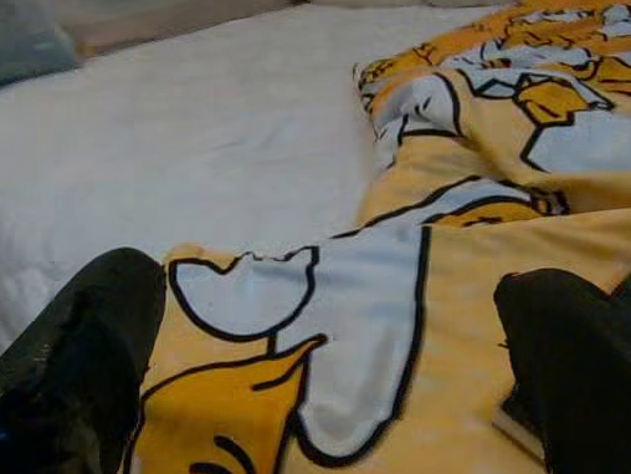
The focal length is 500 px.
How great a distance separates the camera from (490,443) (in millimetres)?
202

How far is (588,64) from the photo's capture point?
64.4 cm

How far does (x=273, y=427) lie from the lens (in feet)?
0.754

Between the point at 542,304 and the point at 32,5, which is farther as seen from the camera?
the point at 32,5

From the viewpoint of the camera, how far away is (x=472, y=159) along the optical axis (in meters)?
0.388

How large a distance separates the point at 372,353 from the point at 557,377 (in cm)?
17.6

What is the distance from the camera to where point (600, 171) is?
33.9 centimetres

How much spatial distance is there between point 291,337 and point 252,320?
33 mm

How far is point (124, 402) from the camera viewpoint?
78 mm

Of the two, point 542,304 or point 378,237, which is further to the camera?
point 378,237

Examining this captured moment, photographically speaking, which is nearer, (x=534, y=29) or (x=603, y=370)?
(x=603, y=370)

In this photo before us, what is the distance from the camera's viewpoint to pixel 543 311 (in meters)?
0.089

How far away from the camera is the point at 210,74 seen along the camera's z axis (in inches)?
36.08

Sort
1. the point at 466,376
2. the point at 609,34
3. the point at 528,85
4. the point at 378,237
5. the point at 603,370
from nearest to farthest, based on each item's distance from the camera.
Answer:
the point at 603,370
the point at 466,376
the point at 378,237
the point at 528,85
the point at 609,34

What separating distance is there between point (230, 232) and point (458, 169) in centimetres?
19.4

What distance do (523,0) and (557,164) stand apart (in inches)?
35.14

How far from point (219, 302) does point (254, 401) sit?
0.092 metres

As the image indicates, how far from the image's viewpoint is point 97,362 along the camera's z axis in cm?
7.1

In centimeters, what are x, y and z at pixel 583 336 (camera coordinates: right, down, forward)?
(4.0, 1.5, 7.7)

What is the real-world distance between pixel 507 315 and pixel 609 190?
0.886ft

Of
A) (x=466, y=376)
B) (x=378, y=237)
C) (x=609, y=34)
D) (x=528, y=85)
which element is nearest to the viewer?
(x=466, y=376)

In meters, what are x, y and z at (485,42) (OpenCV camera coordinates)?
(0.265, -0.304, 0.801)

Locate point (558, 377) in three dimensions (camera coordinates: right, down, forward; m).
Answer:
(0.039, 0.023, 0.083)
